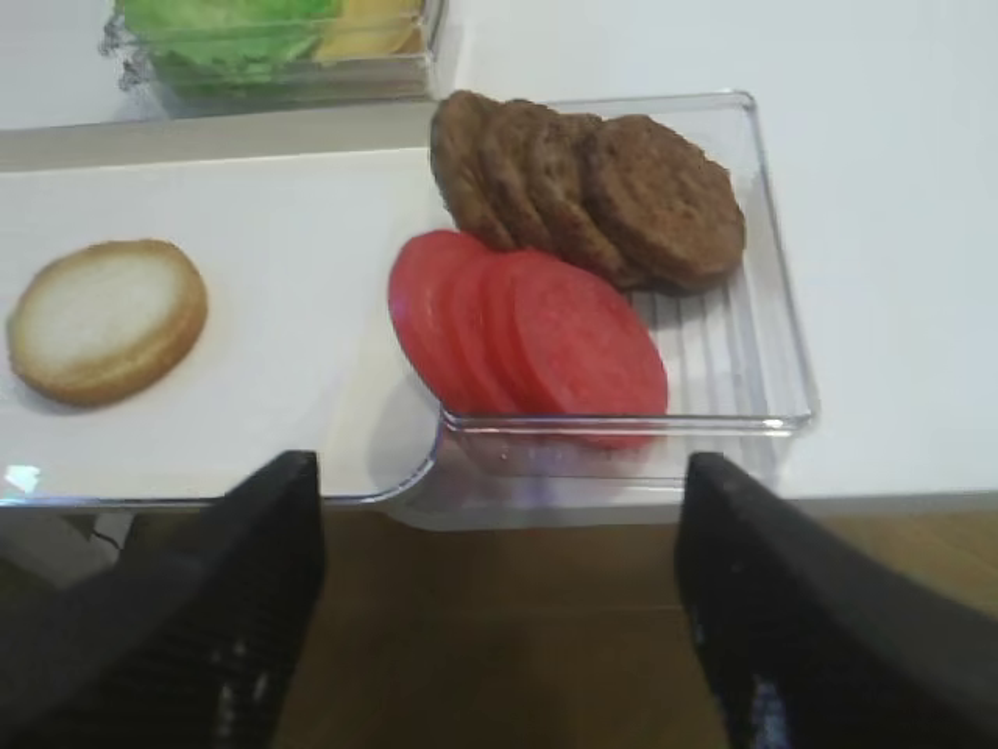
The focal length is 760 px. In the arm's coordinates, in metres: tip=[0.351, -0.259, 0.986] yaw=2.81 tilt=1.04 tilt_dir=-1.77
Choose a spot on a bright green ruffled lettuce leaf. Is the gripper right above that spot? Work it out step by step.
Bright green ruffled lettuce leaf: pixel (237, 42)
Where the gripper would land: (608, 726)
Gap right in the picture ≈ -0.187 m
Gap up in the picture ≈ 0.378 m
Picture right, in the arm's axes = (cos(yaw), sin(yaw)) = (cos(2.81), sin(2.81)) = (-0.946, 0.326)
Picture up, in the arm's axes = (-sin(yaw), cos(yaw)) = (-0.326, -0.946)
Move = gap right × picture right + gap up × picture up = -0.187 × (-0.946, 0.326) + 0.378 × (-0.326, -0.946) = (0.054, -0.419) m
New position = tip + move = (0.351, -0.259) + (0.054, -0.419) = (0.405, -0.678) m
Length of the move = √(0.054² + (-0.419)²) = 0.422 m
Lined up (within 0.02 m)? 0.422 ≥ 0.02, so no
